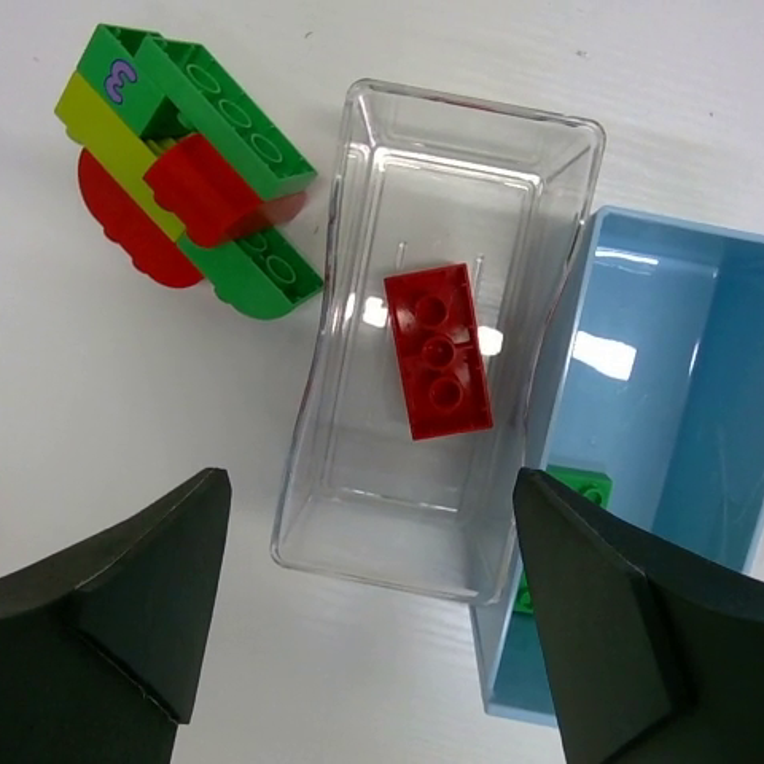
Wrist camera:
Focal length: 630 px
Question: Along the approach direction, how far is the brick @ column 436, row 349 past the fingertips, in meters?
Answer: Still 0.089 meters.

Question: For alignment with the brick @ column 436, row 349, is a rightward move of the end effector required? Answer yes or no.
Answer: yes

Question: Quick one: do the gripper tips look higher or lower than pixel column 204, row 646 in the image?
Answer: In the image, the gripper tips appear higher than pixel column 204, row 646.

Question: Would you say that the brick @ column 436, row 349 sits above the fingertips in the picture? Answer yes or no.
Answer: Yes.

